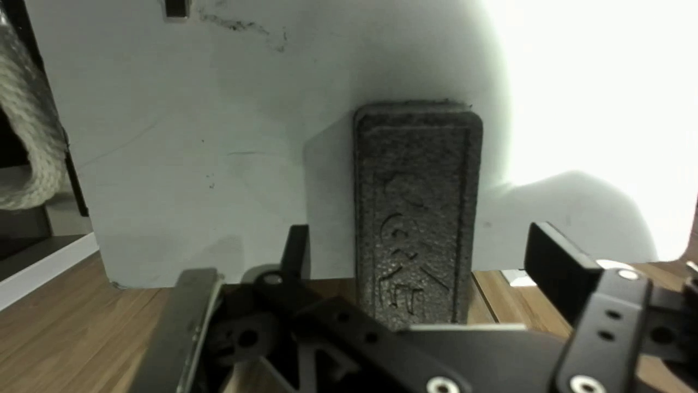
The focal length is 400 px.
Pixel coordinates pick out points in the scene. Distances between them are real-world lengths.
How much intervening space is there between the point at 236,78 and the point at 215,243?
8.5 centimetres

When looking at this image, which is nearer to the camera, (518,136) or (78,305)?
(518,136)

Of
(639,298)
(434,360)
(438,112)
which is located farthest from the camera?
(438,112)

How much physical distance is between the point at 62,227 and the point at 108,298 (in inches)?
27.63

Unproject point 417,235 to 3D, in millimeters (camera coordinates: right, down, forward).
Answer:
(30, 17, 172)

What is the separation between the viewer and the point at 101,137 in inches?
7.74

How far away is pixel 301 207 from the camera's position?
200mm

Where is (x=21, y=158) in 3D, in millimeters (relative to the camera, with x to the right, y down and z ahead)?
(-209, -24, 256)

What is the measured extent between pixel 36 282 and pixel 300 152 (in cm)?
104.8

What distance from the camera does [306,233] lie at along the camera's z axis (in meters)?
0.143

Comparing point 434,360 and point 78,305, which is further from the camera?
point 78,305

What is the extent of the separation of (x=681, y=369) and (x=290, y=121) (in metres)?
0.164

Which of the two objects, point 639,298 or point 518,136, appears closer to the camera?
point 639,298

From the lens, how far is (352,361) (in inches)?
3.12

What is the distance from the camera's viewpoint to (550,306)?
2.127ft

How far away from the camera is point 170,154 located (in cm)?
19.6

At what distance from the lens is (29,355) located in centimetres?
64.6

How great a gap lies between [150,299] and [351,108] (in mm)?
765

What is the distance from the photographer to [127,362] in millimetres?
603

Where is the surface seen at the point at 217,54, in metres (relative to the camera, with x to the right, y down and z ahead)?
(-0.059, -0.064, 0.180)

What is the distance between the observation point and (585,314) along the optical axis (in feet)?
0.302

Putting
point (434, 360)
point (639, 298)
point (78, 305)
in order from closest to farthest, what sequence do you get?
1. point (434, 360)
2. point (639, 298)
3. point (78, 305)

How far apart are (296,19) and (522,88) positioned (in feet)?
0.336
